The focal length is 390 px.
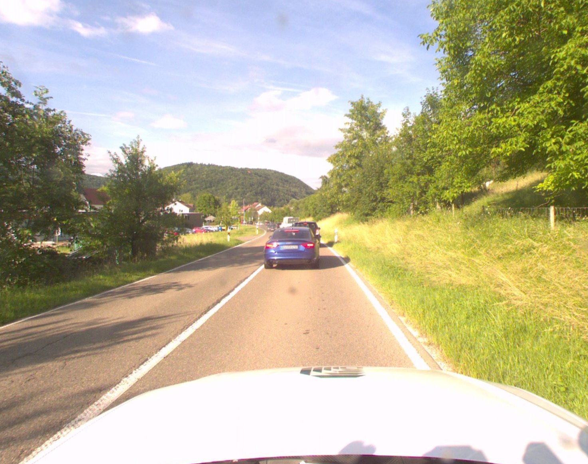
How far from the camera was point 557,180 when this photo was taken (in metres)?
8.86

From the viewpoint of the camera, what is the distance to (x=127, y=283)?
34.9 feet

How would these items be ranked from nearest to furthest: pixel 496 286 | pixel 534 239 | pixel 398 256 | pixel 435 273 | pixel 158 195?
pixel 496 286 < pixel 534 239 < pixel 435 273 < pixel 398 256 < pixel 158 195

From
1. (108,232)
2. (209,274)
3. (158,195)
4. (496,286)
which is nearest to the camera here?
(496,286)

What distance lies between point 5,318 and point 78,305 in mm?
1158

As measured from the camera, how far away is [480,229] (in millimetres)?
12130

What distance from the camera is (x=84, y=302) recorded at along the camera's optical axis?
26.5 ft

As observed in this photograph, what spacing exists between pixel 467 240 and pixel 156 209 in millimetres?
13274

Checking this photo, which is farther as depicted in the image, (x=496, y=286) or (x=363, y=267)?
(x=363, y=267)

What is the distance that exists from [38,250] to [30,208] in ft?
3.83

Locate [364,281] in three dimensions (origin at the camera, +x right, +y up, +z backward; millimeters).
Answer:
(1859, -1252, -9896)

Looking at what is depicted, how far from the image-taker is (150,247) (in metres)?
18.4

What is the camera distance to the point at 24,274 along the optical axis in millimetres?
9925

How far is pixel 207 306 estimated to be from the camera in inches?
287

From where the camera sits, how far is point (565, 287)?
5.31 m

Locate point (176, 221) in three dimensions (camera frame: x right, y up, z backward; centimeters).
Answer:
(-536, 51, -1859)

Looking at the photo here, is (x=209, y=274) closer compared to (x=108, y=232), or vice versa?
(x=209, y=274)

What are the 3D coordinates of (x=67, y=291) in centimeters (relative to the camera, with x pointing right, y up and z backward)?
(-484, -126, -891)

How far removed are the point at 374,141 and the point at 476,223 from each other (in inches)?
1109

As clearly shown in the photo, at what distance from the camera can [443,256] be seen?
394 inches

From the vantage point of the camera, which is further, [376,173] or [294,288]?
[376,173]

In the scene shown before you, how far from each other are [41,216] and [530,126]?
1432 centimetres

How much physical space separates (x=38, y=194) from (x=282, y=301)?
8090 millimetres
